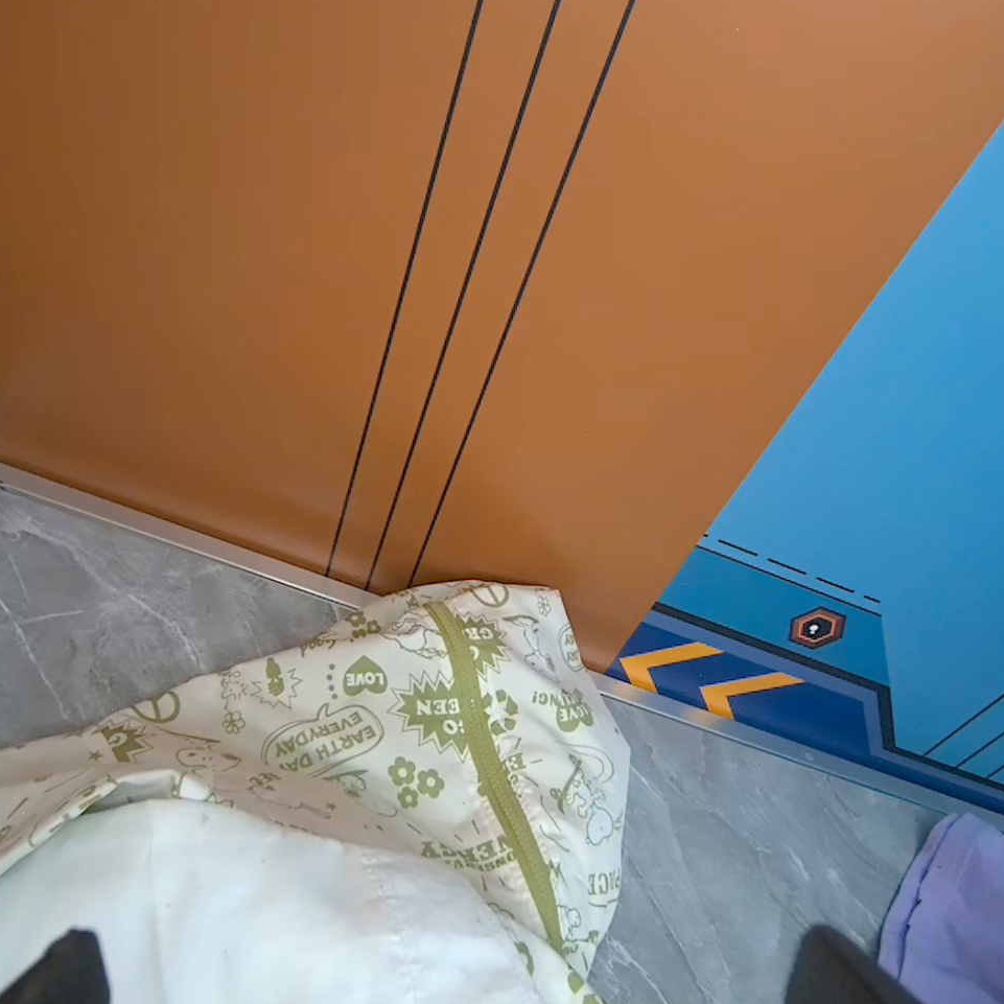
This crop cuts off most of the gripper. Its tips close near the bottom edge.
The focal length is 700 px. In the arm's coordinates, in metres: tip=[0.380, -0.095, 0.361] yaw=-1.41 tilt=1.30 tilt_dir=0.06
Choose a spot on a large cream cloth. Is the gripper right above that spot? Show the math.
Large cream cloth: at (398, 733)
Where the gripper would land: below the image
Gap right in the image ≈ 0.065 m
Gap up in the image ≈ 0.233 m
Image right, in the arm's axes = (cos(yaw), sin(yaw)) = (cos(-1.41), sin(-1.41)) = (0.160, -0.987)
Image up, in the arm's axes = (-sin(yaw), cos(yaw)) = (0.987, 0.160)
Move = gap right · image right + gap up · image up = 0.065 · (0.160, -0.987) + 0.233 · (0.987, 0.160) = (0.240, -0.027) m
Goal = tip + move = (0.380, -0.095) + (0.240, -0.027) = (0.620, -0.122) m
Distance to move = √(0.240² + (-0.027)²) = 0.242 m
Lined up (within 0.02 m)? 0.242 ≥ 0.02, so no
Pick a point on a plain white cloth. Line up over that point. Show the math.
Plain white cloth: at (257, 953)
Where the gripper would land: below the image
Gap right in the image ≈ -0.008 m
Gap up in the image ≈ 0.068 m
Image right, in the arm's axes = (cos(yaw), sin(yaw)) = (cos(-1.41), sin(-1.41)) = (0.160, -0.987)
Image up, in the arm's axes = (-sin(yaw), cos(yaw)) = (0.987, 0.160)
Move = gap right · image right + gap up · image up = -0.008 · (0.160, -0.987) + 0.068 · (0.987, 0.160) = (0.066, 0.019) m
Goal = tip + move = (0.380, -0.095) + (0.066, 0.019) = (0.446, -0.076) m
Distance to move = √(0.066² + 0.019²) = 0.069 m
Lined up to begin with (within 0.02 m)? 0.069 ≥ 0.02, so no
